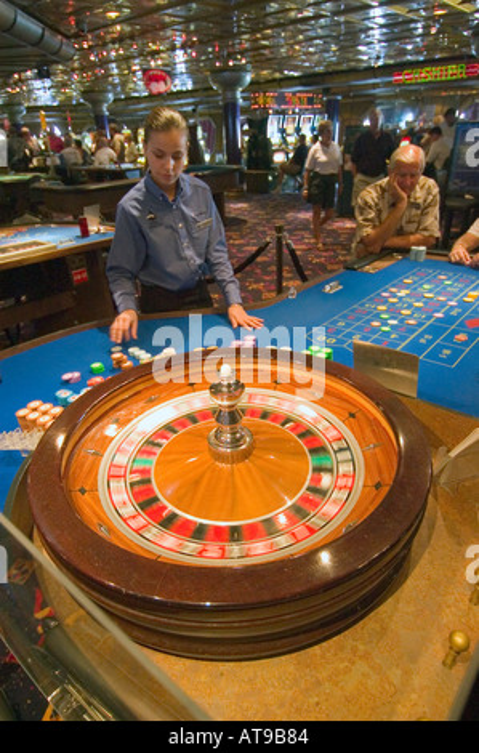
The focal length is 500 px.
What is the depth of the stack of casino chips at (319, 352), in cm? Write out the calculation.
Edges: (307, 348), (332, 355)
True size ≈ 9.1 cm
Apparent size = √((332 - 307)² + (355 - 348)²) = 26 px
Distance = focal length · true size / apparent size = 500 · 9.1 / 26 = 175.0 cm
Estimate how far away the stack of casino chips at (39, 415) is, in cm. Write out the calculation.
Edges: (15, 413), (61, 412)
True size ≈ 12.5 cm
Apparent size = √((61 - 15)² + (413 - 412)²) = 46 px
Distance = focal length · true size / apparent size = 500 · 12.5 / 46 = 135.9 cm
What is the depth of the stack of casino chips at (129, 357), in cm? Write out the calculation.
Edges: (110, 357), (153, 357)
True size ≈ 15.2 cm
Apparent size = 153 - 110 = 43 px
Distance = focal length · true size / apparent size = 500 · 15.2 / 43 = 176.7 cm
